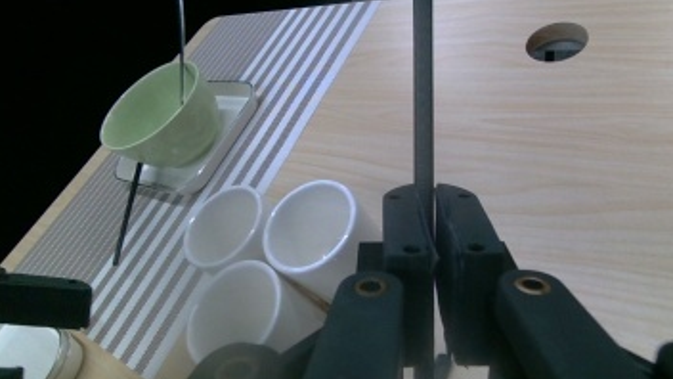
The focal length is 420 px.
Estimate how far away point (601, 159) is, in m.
0.275
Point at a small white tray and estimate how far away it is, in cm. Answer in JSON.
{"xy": [182, 180], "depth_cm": 43.8}
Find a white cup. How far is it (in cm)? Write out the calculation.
Position in the image: (251, 309)
Edges: (190, 315), (308, 299)
Apparent size = sqrt((308 - 190)^2 + (315 - 299)^2) = 119 px
Physical size ≈ 6.9 cm
Distance = focal length * physical size / apparent size = 420 * 6.9 / 119 = 24.4 cm
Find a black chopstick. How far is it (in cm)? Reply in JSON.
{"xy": [138, 171], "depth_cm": 44.4}
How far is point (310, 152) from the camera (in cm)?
38.8
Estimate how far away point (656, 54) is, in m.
0.305
